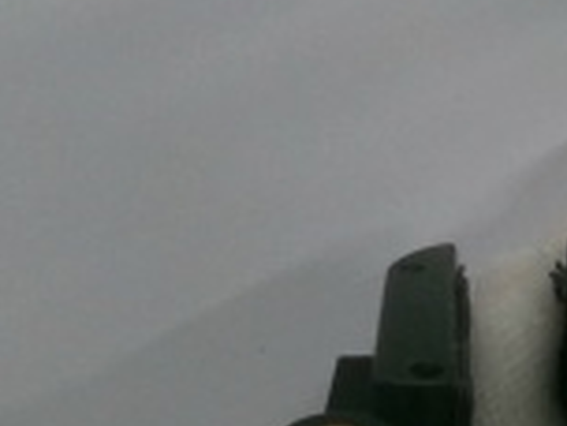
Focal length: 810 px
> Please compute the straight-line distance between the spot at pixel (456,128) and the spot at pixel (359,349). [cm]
That's roughly 4.3 centimetres.
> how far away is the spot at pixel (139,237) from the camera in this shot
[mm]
Maybe 123 millimetres.
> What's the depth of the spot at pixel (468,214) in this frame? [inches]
Its depth is about 4.9 inches.
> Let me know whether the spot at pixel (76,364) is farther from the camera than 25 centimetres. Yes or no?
no
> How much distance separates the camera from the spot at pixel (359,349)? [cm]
Roughly 11.4 centimetres from the viewpoint.
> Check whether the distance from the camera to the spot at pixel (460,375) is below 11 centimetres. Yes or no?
yes
